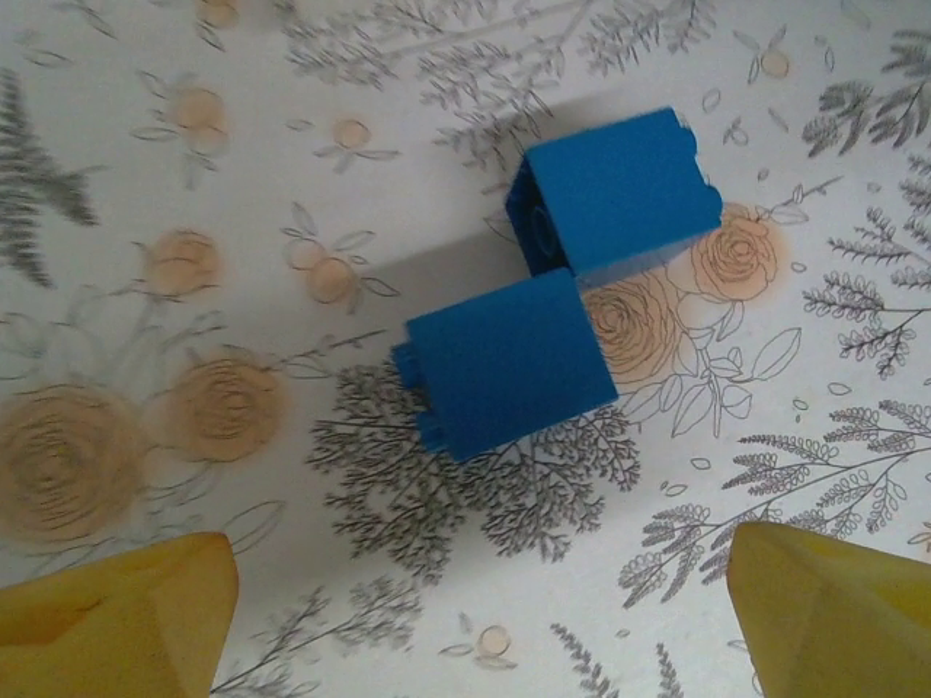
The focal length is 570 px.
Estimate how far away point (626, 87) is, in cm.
16.9
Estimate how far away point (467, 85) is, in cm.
16.4
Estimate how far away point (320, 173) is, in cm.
15.6
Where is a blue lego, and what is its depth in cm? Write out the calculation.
Location: (505, 362)
Opposite edges: (428, 393), (593, 331)
Size in pixels = sqrt((593 - 428)^2 + (393 - 331)^2) = 176 px
Real size: about 3.8 cm
Depth = focal length * real size / size in pixels = 570 * 3.8 / 176 = 12.3 cm
